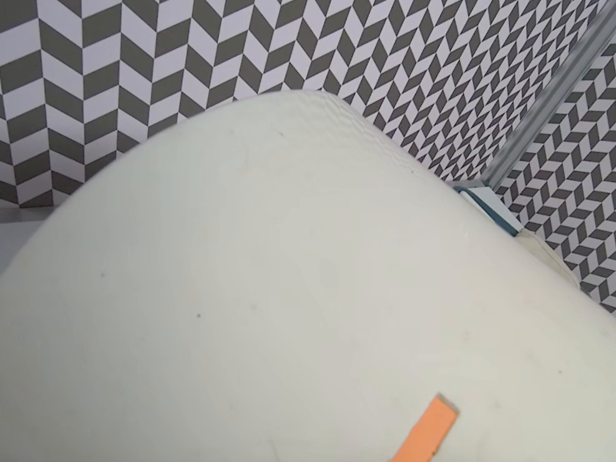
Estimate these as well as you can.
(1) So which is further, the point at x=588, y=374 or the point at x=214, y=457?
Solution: point at x=588, y=374
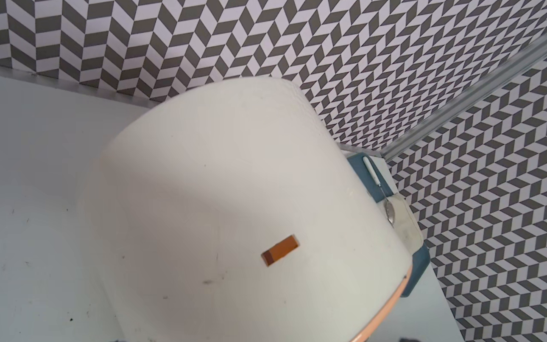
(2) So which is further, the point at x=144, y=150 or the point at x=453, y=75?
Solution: point at x=453, y=75
